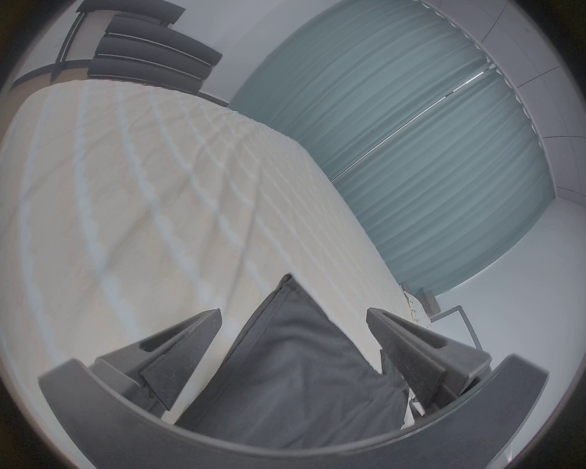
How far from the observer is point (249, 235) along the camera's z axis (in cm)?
24.2

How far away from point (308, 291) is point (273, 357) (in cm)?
13.8

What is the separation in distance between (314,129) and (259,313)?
64.67 inches

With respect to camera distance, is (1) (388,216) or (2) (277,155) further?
(1) (388,216)

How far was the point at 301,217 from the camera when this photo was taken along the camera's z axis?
0.424m

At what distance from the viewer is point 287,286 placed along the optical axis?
0.240 m

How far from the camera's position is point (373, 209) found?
1.374m

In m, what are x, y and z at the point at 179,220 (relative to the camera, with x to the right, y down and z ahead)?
(-0.135, -0.017, 0.164)

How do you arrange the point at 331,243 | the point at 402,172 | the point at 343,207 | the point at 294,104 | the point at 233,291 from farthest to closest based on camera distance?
the point at 294,104
the point at 402,172
the point at 343,207
the point at 331,243
the point at 233,291

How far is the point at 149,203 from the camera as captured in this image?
0.466ft

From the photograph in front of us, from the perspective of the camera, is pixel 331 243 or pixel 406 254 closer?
pixel 331 243

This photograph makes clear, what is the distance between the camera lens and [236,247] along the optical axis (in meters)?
0.211

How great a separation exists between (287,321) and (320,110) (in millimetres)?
1717

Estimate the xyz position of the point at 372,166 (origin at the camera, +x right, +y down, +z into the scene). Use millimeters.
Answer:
(717, -611, 1263)

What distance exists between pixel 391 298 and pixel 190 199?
956mm

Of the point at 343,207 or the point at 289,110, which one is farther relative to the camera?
the point at 289,110

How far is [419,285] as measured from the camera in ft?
4.706

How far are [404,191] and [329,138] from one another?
0.842 meters

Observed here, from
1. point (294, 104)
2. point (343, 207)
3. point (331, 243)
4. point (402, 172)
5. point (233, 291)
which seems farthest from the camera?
point (294, 104)

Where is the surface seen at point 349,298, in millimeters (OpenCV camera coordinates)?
(145, 164, 378)

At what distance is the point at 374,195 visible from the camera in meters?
1.332

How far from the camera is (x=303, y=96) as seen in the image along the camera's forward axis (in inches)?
50.44

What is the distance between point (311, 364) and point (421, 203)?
158.7 centimetres
